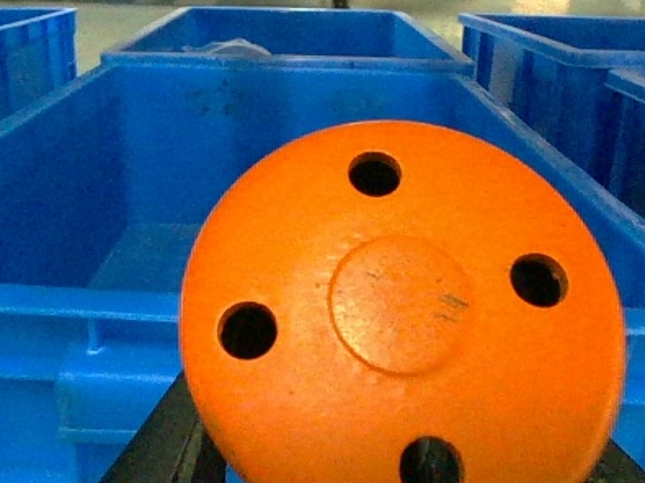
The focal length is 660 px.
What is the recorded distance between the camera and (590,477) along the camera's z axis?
0.070 meters

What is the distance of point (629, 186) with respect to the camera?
0.579 meters

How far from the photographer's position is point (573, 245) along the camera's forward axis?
0.068m

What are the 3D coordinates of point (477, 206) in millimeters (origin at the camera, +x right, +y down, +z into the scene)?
(15, -4, 66)

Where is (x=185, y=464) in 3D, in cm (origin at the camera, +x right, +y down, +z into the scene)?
(-1.4, 2.3, 6.9)

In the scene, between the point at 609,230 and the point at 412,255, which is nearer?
the point at 412,255

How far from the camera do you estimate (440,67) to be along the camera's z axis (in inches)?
23.21

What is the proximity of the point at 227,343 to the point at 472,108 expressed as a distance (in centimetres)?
47.7

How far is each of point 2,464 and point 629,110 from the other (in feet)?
1.789

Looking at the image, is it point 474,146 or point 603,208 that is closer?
point 474,146

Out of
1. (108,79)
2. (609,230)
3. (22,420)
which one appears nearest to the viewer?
(22,420)

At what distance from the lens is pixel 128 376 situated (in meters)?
0.191

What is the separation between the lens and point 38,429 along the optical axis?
0.213 metres

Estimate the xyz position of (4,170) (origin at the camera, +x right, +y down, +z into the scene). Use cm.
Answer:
(-17.8, -4.0, 35.5)

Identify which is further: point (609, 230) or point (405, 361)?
point (609, 230)

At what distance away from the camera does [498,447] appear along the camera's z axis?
0.225ft

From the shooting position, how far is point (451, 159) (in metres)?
0.069

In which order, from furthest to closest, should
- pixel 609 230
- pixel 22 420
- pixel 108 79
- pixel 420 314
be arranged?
1. pixel 108 79
2. pixel 609 230
3. pixel 22 420
4. pixel 420 314

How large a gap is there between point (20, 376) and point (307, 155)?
16.5cm

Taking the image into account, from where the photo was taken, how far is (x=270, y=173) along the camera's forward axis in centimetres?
7.1

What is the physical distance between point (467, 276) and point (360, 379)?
0.56 inches

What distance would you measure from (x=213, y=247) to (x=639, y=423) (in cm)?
20.5
